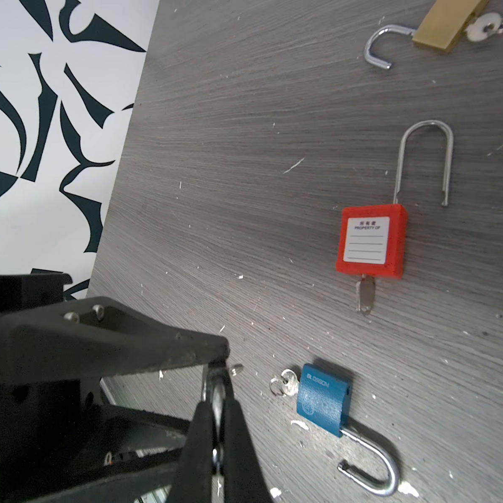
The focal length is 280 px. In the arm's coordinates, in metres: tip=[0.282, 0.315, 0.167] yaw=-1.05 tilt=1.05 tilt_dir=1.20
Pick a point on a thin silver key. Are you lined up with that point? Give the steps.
Thin silver key: pixel (216, 405)
Going straight down, the gripper lands at: (380, 374)
Error right in the image ≈ 0.006 m, after correcting for the viewing angle (in raw pixels, the point is left of the landing spot)
Error up in the image ≈ 0.004 m
Image right, in the arm's axes = (cos(yaw), sin(yaw)) = (cos(-1.05), sin(-1.05)) = (0.498, -0.867)
Image up, in the arm's axes = (-sin(yaw), cos(yaw)) = (0.867, 0.498)
Move = error right * image right + error up * image up = 0.006 * (0.498, -0.867) + 0.004 * (0.867, 0.498) = (0.006, -0.003) m
Target = tip + move = (0.282, 0.315) + (0.006, -0.003) = (0.288, 0.312) m
Distance to move = sqrt(0.006^2 + (-0.003)^2) = 0.007 m
Lined up (within 0.02 m)? 0.007 < 0.02, so yes
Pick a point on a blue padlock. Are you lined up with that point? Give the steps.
Blue padlock: pixel (323, 402)
Going straight down, the gripper lands at: (380, 374)
Error right in the image ≈ -0.036 m
Error up in the image ≈ -0.020 m
Image right, in the arm's axes = (cos(yaw), sin(yaw)) = (cos(-1.05), sin(-1.05)) = (0.498, -0.867)
Image up, in the arm's axes = (-sin(yaw), cos(yaw)) = (0.867, 0.498)
Move = error right * image right + error up * image up = -0.036 * (0.498, -0.867) + (-0.020) * (0.867, 0.498) = (-0.035, 0.021) m
Target = tip + move = (0.282, 0.315) + (-0.035, 0.021) = (0.247, 0.336) m
Distance to move = sqrt((-0.035)^2 + 0.021^2) = 0.041 m
Lined up (within 0.02 m)? 0.041 >= 0.02, so no
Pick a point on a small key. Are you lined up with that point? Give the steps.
Small key: pixel (367, 296)
Going straight down, the gripper lands at: (380, 374)
Error right in the image ≈ 0.002 m
Error up in the image ≈ 0.050 m
Image right, in the arm's axes = (cos(yaw), sin(yaw)) = (cos(-1.05), sin(-1.05)) = (0.498, -0.867)
Image up, in the arm's axes = (-sin(yaw), cos(yaw)) = (0.867, 0.498)
Move = error right * image right + error up * image up = 0.002 * (0.498, -0.867) + 0.050 * (0.867, 0.498) = (0.044, 0.023) m
Target = tip + move = (0.282, 0.315) + (0.044, 0.023) = (0.326, 0.338) m
Distance to move = sqrt(0.044^2 + 0.023^2) = 0.050 m
Lined up (within 0.02 m)? 0.050 >= 0.02, so no
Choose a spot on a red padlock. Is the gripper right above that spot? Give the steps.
Red padlock: pixel (371, 241)
Going straight down, the gripper lands at: (380, 374)
Error right in the image ≈ 0.015 m, after correcting for the viewing angle (in raw pixels, the point is left of the landing spot)
Error up in the image ≈ 0.082 m
Image right, in the arm's axes = (cos(yaw), sin(yaw)) = (cos(-1.05), sin(-1.05)) = (0.498, -0.867)
Image up, in the arm's axes = (-sin(yaw), cos(yaw)) = (0.867, 0.498)
Move = error right * image right + error up * image up = 0.015 * (0.498, -0.867) + 0.082 * (0.867, 0.498) = (0.079, 0.028) m
Target = tip + move = (0.282, 0.315) + (0.079, 0.028) = (0.361, 0.343) m
Distance to move = sqrt(0.079^2 + 0.028^2) = 0.084 m
Lined up (within 0.02 m)? 0.084 >= 0.02, so no
